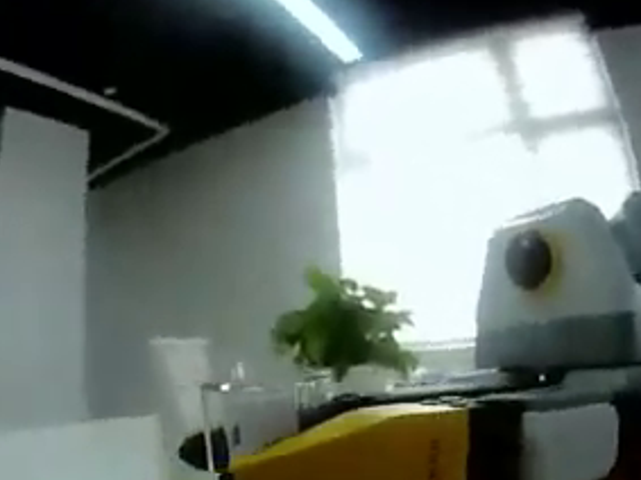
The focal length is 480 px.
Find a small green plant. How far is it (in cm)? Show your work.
Location: (347, 324)
Edge pixels: (290, 311), (404, 348)
Size in the image = sqrt((404 - 290)^2 + (348 - 311)^2) = 120 px
Real size ≈ 30.2 cm
Depth = focal length * real size / size in the image = 480 * 30.2 / 120 = 120.8 cm
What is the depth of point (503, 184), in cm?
233.3
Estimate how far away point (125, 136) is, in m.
3.52
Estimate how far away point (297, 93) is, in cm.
295.6
